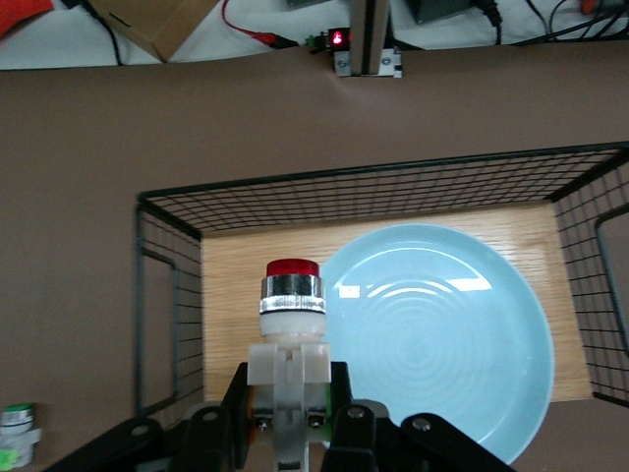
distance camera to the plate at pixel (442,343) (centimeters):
28.8
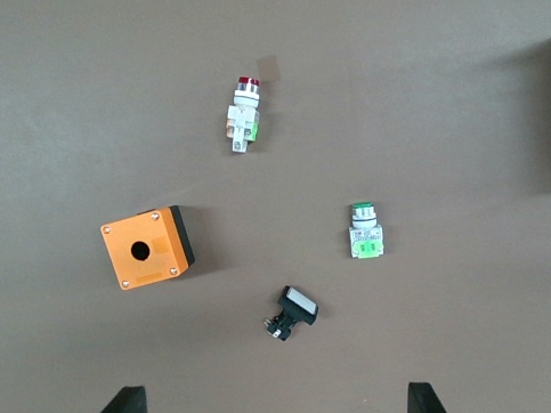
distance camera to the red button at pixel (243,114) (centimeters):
50.3
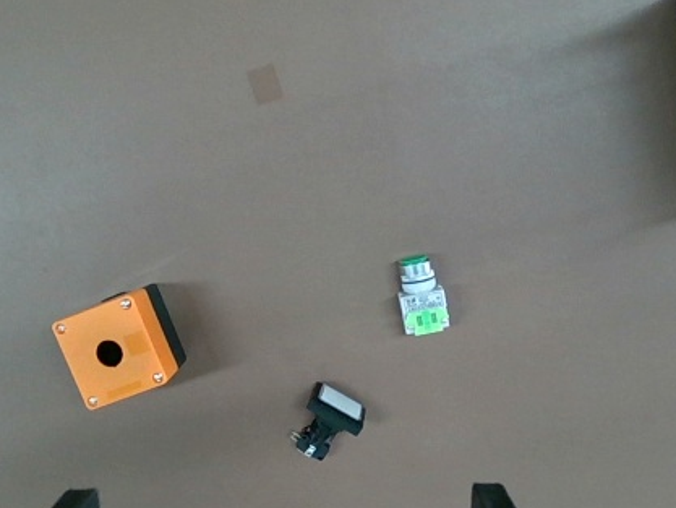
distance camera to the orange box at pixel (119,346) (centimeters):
50.0
